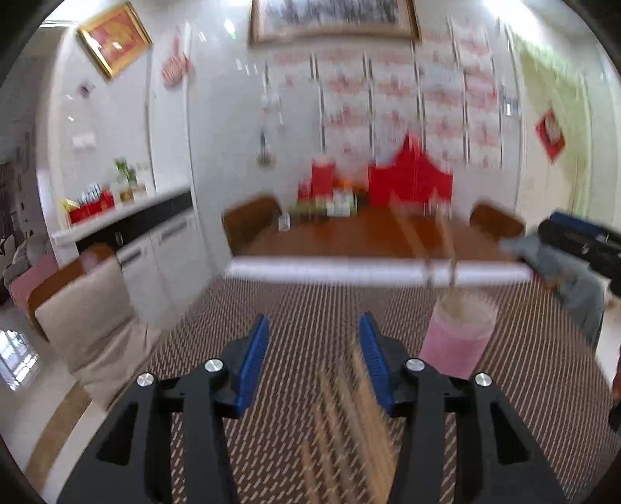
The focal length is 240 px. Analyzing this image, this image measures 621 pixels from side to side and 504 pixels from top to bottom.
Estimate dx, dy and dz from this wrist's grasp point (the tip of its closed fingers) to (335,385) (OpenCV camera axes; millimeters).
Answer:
(30, 128, 145)

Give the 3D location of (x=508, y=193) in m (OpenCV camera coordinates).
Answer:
(1.216, -0.413, 1.066)

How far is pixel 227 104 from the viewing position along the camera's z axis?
3.652 feet

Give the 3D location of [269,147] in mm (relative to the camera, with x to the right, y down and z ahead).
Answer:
(-236, -626, 1208)

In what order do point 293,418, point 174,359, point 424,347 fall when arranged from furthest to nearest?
point 174,359 → point 424,347 → point 293,418

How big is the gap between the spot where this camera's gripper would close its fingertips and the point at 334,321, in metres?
0.272

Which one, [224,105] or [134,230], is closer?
[134,230]

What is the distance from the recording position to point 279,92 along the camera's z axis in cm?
105.8

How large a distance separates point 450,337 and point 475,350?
1.42 inches

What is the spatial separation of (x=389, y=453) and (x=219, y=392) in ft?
0.753

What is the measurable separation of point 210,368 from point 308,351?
27.8 cm

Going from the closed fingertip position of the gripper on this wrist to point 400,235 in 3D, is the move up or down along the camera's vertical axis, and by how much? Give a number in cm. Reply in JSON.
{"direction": "up", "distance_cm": 11.5}

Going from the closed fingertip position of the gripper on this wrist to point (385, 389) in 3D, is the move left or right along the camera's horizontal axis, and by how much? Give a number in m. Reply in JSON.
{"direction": "right", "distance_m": 0.025}

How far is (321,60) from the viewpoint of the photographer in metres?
0.944

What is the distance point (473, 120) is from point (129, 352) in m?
1.928

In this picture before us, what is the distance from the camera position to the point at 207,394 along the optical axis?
2.38 inches

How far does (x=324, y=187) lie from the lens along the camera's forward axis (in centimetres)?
112.9

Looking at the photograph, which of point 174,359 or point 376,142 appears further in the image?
point 376,142

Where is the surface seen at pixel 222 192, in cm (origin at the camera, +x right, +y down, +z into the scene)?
(-55.2, -41.8, 136.2)

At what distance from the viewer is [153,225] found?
1.054m

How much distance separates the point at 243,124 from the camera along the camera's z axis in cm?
116.2

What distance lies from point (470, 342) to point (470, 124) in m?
1.343

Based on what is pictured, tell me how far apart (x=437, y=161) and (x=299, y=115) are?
785 mm

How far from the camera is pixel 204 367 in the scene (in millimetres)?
74

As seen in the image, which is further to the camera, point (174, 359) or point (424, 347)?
point (174, 359)

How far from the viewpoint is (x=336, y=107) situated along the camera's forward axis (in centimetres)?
106.2

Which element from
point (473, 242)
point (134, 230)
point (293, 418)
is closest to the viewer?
point (293, 418)
